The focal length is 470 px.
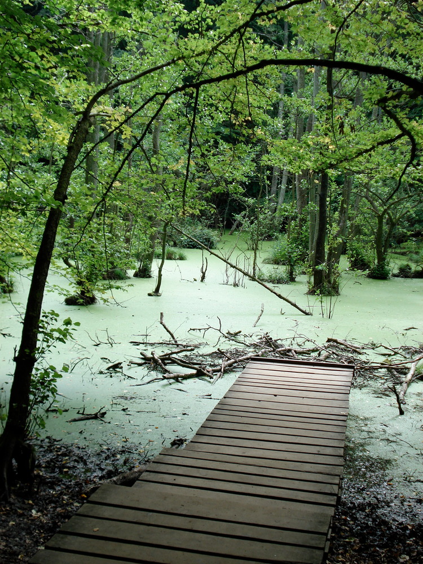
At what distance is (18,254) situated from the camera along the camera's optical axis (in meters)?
3.93

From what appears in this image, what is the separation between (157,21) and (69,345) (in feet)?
10.9

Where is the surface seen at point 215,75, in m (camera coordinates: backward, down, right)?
(-3.60, -1.60, 0.03)

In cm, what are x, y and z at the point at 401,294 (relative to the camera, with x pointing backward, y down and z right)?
(-905, 24, 369)

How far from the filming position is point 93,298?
6801 millimetres

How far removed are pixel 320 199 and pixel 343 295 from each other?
6.03ft

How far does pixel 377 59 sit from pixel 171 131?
534 cm

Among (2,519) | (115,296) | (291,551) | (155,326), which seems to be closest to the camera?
(291,551)

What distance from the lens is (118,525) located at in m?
1.73

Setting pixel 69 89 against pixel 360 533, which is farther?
pixel 69 89

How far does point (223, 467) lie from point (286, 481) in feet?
1.04

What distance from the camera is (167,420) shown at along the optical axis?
339cm

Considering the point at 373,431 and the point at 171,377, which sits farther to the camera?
the point at 171,377

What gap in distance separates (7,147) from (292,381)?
2812mm

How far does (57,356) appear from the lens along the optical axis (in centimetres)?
459

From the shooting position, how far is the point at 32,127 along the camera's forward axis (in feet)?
11.7

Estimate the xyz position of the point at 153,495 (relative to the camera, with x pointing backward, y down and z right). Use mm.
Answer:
(-1972, 904, -247)

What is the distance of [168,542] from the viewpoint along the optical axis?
5.36 feet

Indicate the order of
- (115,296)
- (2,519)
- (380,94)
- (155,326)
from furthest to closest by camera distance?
(115,296)
(155,326)
(380,94)
(2,519)

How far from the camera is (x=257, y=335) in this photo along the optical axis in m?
5.70

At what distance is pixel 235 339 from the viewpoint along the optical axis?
18.0 ft

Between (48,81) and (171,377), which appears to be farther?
(171,377)

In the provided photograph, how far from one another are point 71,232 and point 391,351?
3.66 metres
